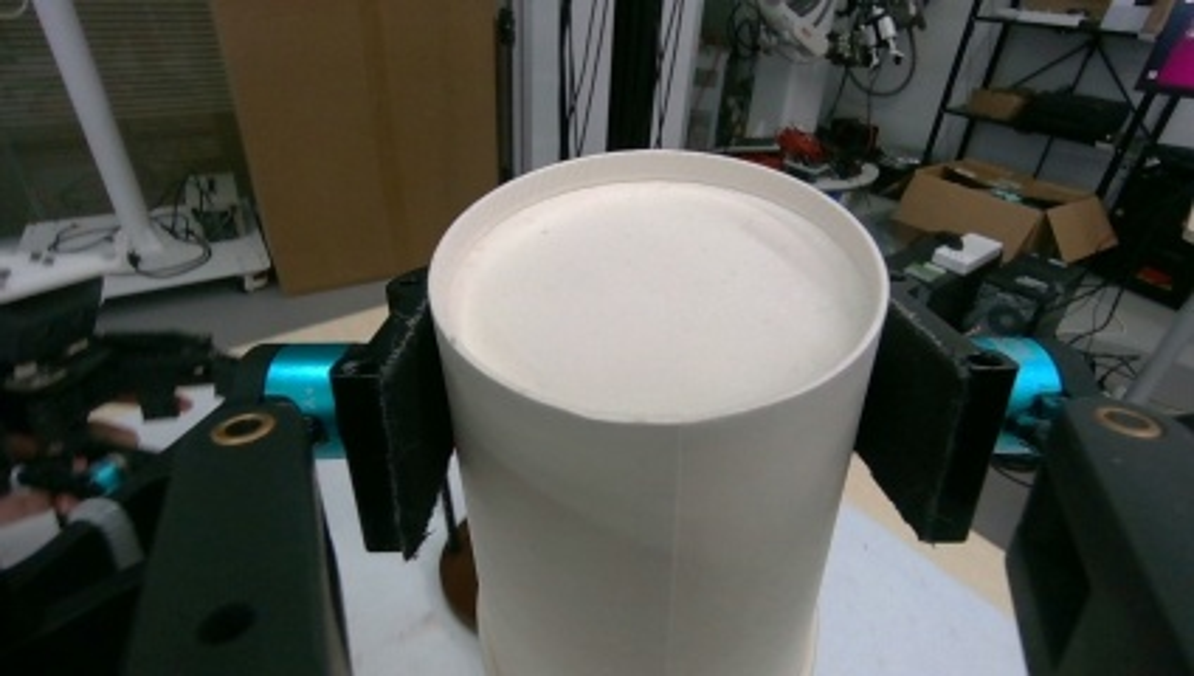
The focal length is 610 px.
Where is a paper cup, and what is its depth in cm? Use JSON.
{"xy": [660, 283], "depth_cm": 8.4}
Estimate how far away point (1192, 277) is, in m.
2.145
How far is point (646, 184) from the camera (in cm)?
10.5
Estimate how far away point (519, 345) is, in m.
0.076
